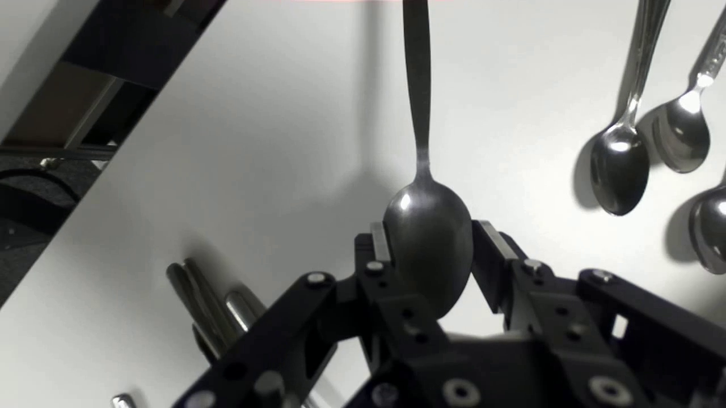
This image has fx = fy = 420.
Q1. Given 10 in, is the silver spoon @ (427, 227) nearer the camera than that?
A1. yes

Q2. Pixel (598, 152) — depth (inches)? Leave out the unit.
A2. 8.4

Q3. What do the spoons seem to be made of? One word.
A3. Metal

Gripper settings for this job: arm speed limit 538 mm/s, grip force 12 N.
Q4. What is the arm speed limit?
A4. 538 mm/s

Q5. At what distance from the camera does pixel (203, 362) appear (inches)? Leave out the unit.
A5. 10.6

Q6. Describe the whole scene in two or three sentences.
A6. A dark gripper reaches in from the bottom of the view, with a metal spoon between its fingers. More spoons lie on the white surface to the right, and several metal handles are grouped at the lower left. Beyond the surface's edge at the upper left is a darker, cluttered area.

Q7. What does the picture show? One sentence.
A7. A black gripper is at a metal spoon above a white surface, with more metal utensils lying around it.

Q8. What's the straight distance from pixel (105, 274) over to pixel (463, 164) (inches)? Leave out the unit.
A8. 9.4

